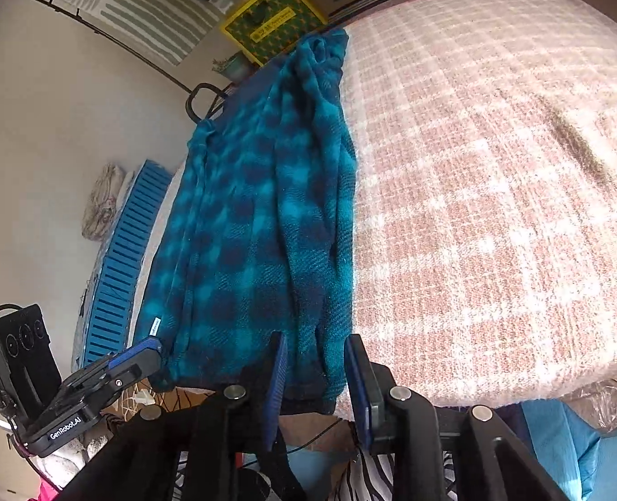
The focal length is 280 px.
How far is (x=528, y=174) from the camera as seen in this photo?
0.129 meters

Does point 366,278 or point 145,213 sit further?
point 145,213

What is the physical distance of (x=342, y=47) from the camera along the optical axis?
1.107ft

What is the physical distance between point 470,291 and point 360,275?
0.075 metres

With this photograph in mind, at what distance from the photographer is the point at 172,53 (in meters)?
0.886

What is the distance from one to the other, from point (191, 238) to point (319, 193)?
233mm

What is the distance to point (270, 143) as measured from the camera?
31.9 cm

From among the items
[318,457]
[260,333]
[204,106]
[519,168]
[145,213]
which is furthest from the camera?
[145,213]

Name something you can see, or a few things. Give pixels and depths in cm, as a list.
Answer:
- bed (510,201): 13.3 cm

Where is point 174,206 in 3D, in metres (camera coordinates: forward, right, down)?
(0.458, -0.244, -0.083)

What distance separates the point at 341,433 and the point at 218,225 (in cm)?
41.0

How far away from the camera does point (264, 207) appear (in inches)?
10.68

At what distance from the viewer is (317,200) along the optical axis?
0.222 m

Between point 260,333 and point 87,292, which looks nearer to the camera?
point 260,333

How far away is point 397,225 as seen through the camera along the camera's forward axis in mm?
181

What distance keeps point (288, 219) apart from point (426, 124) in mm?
142

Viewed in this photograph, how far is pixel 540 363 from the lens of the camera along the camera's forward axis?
92 millimetres

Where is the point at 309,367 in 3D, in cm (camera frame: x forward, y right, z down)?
(17.2, 0.1, 7.7)
